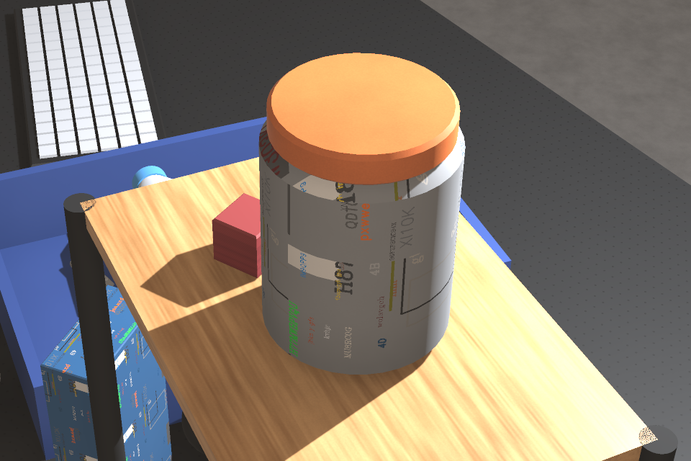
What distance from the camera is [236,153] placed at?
4.018 ft

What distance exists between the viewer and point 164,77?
1412 millimetres

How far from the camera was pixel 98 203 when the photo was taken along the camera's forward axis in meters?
0.707

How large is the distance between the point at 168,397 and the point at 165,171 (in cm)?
26.2

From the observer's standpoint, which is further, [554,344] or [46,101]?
[46,101]

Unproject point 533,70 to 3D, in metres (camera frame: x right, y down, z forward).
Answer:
(0.408, -0.346, 2.951)

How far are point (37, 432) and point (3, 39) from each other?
587 mm

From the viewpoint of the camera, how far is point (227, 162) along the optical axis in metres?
1.226

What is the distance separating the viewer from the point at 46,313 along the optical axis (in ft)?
3.677

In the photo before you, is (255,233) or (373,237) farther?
(255,233)

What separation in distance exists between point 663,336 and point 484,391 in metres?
0.552

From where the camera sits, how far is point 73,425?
86.7cm

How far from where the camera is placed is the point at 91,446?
2.865 ft

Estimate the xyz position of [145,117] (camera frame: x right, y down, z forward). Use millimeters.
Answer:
(-195, -110, 1324)

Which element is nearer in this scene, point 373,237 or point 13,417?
point 373,237

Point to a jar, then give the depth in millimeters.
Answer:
[359,211], 547 millimeters

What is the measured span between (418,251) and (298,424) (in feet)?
0.303

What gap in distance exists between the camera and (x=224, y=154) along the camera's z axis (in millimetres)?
1220
